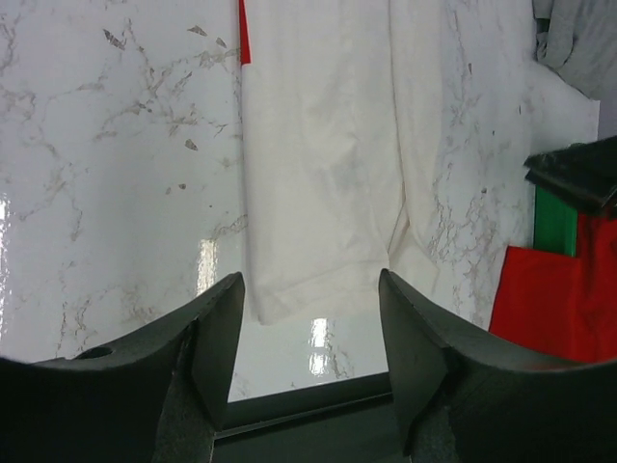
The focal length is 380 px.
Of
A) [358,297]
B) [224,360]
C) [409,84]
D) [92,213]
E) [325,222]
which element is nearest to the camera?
[224,360]

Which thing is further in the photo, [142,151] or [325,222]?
[325,222]

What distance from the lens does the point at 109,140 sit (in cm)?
26.9

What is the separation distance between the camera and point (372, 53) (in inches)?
15.69

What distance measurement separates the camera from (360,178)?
1.302 ft

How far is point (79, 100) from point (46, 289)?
132 millimetres

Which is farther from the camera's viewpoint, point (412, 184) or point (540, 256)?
point (540, 256)

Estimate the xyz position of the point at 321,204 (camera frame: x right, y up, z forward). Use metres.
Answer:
(0.008, 0.028, 0.372)

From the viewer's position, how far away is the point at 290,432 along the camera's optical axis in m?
0.364

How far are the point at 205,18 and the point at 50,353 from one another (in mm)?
276

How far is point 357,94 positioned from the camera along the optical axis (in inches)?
15.34

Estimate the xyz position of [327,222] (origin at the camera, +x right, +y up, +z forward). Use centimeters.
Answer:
(1.3, 1.1, 37.7)

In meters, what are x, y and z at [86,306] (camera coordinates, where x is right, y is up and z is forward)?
(-0.162, -0.052, 0.266)

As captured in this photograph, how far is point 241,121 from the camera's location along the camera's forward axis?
1.060ft

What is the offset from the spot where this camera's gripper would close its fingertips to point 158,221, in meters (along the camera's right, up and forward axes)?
(-0.118, 0.028, 0.141)

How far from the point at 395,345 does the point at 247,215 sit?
0.236 meters

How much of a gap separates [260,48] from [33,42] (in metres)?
0.165

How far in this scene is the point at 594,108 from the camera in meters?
0.698

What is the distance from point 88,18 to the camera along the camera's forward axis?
25.9 centimetres

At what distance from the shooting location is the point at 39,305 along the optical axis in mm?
251

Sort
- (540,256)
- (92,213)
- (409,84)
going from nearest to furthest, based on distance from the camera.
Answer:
1. (92,213)
2. (409,84)
3. (540,256)

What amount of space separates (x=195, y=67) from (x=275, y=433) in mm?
332

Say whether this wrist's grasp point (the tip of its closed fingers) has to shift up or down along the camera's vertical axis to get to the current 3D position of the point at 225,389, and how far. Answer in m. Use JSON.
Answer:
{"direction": "down", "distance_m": 0.029}

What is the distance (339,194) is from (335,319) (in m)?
0.129

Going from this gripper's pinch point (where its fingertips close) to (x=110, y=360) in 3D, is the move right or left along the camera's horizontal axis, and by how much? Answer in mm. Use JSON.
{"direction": "left", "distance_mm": 34}

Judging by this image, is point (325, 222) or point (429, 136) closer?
point (325, 222)

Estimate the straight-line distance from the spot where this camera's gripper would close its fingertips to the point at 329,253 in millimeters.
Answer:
231
